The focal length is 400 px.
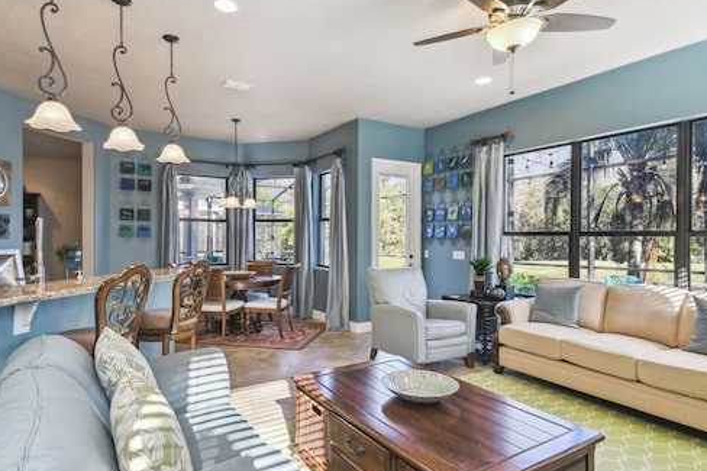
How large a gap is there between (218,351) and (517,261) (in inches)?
152

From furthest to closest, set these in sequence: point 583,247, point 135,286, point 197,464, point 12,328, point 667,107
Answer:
point 583,247 → point 667,107 → point 135,286 → point 12,328 → point 197,464

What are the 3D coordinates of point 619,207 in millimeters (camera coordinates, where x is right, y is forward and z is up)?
(2587, 4020, 262)

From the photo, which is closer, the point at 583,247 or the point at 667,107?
the point at 667,107

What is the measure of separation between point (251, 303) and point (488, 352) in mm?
2869

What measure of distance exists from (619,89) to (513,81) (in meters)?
0.94

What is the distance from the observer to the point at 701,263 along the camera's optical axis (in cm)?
350

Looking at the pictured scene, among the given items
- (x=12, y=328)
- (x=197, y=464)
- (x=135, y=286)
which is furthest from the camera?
(x=135, y=286)

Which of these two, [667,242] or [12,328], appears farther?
[667,242]

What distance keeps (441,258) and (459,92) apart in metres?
2.21

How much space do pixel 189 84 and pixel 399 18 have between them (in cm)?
238

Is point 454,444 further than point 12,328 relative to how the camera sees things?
No

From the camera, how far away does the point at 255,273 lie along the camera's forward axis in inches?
222

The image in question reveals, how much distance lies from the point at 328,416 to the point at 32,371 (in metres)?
1.30

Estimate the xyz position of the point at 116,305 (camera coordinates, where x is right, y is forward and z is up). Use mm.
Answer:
(-1424, 2364, -420)

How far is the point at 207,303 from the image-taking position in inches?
193

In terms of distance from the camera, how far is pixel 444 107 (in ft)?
16.4

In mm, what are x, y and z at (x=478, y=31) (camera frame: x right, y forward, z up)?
(766, 2535, 1253)

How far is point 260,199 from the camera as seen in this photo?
6.92 meters

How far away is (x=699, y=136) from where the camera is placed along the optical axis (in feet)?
11.6

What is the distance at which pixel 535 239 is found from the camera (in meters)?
4.67

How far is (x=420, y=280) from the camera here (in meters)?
4.41

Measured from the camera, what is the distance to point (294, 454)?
2.26 meters
